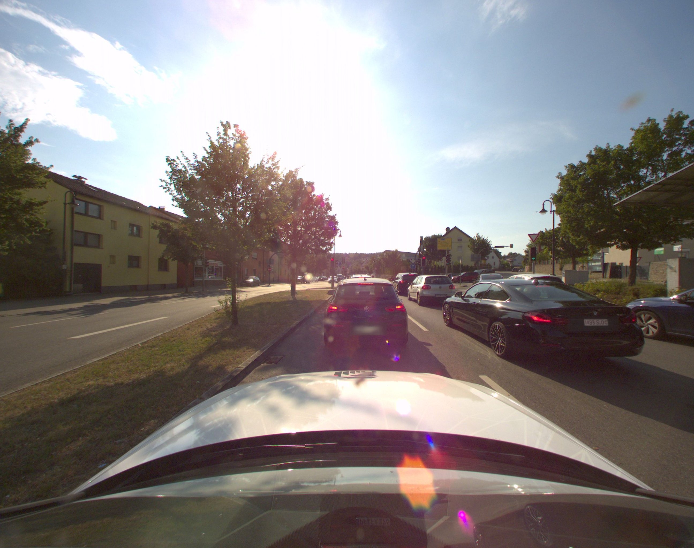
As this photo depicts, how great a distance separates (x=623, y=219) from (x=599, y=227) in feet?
14.7

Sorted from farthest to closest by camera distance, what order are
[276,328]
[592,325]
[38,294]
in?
[38,294] → [276,328] → [592,325]

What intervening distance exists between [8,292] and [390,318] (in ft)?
73.3

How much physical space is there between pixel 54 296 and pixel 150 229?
909 cm

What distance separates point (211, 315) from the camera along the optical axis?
914 centimetres

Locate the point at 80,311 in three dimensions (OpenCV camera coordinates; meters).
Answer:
(-12.53, 1.76, 11.97)

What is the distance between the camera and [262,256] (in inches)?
2077

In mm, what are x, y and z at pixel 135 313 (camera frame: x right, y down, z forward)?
(-9099, 1703, 10936)

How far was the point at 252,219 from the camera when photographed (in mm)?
7456

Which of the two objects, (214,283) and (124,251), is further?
(214,283)

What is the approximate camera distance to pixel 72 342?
6.07 metres

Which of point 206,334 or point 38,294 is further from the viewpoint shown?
point 38,294

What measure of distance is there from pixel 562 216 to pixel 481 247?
4453 cm

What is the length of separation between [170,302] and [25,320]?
605 cm

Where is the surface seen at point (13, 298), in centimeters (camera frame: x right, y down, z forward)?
(-1995, 149, 1530)

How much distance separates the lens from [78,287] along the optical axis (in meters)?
19.8

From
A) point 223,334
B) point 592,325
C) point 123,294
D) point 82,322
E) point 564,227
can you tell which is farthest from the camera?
point 123,294

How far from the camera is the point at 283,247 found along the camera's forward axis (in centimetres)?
1553

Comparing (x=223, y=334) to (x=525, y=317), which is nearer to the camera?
(x=525, y=317)

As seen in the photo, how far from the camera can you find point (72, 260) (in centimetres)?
1760

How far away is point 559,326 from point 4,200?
63.9 feet

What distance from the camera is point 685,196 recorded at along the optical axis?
9.86 meters

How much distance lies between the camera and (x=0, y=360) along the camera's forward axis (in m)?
4.82
